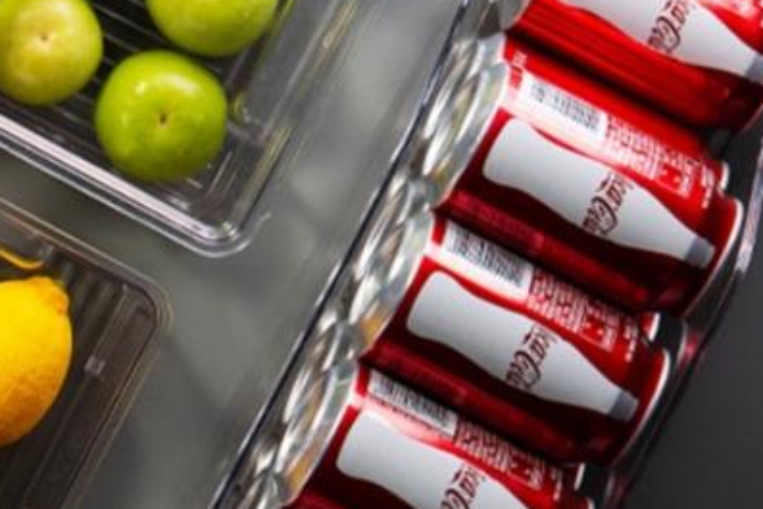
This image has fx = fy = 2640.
will need to grip the coca-cola can at (577, 179), how wide is it
Give it in millimetres. Answer: ~68 mm
the red soda can at (508, 344), width
Give it in millimetres. Answer: ~58 mm
The coca-cola can at (577, 179) is how far from the red soda can at (508, 344)? Give it in millimetres. Answer: ~65 mm
Find the depth of the red soda can at (508, 344). Give it in millimetres. Answer: ~952 mm
